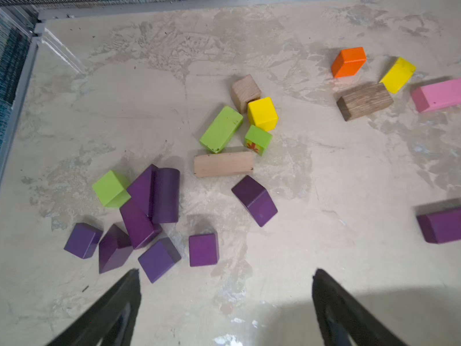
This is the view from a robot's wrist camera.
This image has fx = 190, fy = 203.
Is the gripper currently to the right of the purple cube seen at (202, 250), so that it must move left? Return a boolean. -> True
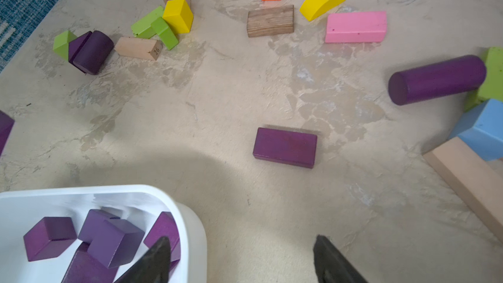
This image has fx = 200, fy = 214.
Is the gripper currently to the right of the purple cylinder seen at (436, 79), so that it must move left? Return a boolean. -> False
